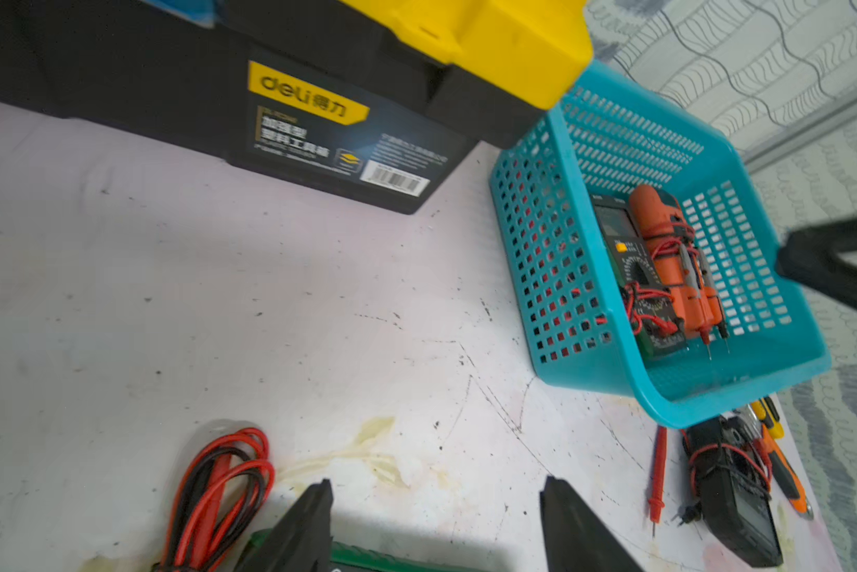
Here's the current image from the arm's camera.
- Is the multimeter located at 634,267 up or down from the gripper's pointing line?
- down
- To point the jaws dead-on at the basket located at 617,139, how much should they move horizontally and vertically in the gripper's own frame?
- right 17.7cm and up 6.7cm
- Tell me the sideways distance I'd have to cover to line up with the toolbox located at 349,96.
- left 4.3cm
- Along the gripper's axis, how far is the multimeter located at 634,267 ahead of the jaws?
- ~26.9cm
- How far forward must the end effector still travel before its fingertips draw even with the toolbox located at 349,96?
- ~13.2cm
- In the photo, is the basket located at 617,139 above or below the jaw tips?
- above
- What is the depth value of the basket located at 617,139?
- ~34.8cm
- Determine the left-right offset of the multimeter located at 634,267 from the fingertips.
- right 19.8cm
